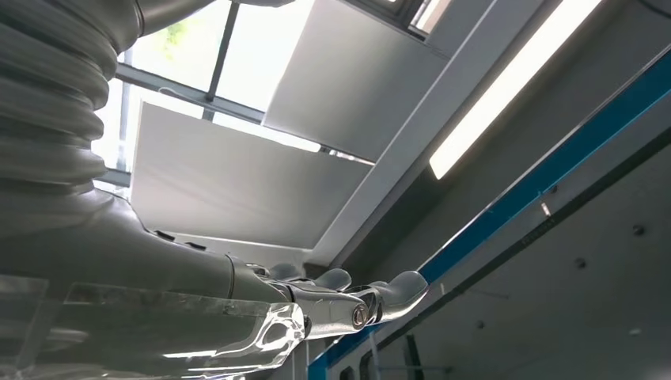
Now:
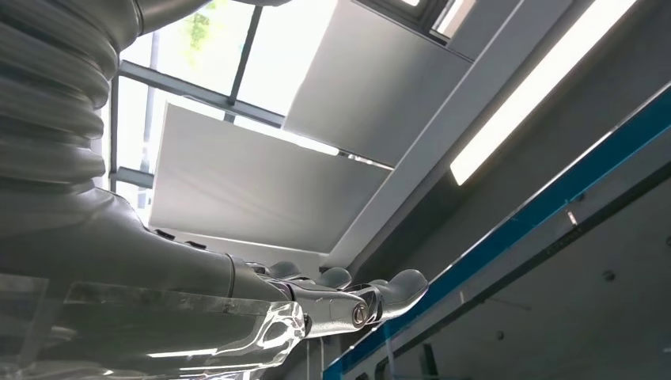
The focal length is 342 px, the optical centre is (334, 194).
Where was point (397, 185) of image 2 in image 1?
[378, 180]
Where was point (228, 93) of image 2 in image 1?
[206, 89]
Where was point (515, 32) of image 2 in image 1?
[490, 29]
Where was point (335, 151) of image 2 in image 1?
[317, 148]
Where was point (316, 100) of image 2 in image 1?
[295, 96]
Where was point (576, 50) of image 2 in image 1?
[547, 46]
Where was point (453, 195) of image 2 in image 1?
[432, 190]
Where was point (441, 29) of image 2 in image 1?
[419, 25]
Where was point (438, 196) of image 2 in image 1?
[418, 191]
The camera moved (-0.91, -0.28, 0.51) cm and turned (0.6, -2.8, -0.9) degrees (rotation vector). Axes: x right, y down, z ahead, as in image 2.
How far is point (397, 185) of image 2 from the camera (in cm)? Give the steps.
In image 1: (378, 180)
Lens distortion: small
Without the rotation = (378, 180) rotated by (-0.6, 2.8, 0.9) degrees = (395, 184)
Parallax in x = 395 − 397 = -2 px, too small to triangulate
Estimated depth ≈ 215.8 cm
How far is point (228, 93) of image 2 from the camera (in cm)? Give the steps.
In image 1: (206, 89)
Lens distortion: small
Without the rotation = (206, 89) rotated by (-0.6, 2.8, 0.9) degrees = (227, 93)
Parallax in x = 227 − 228 = -1 px, too small to triangulate
Estimated depth ≈ 202.7 cm
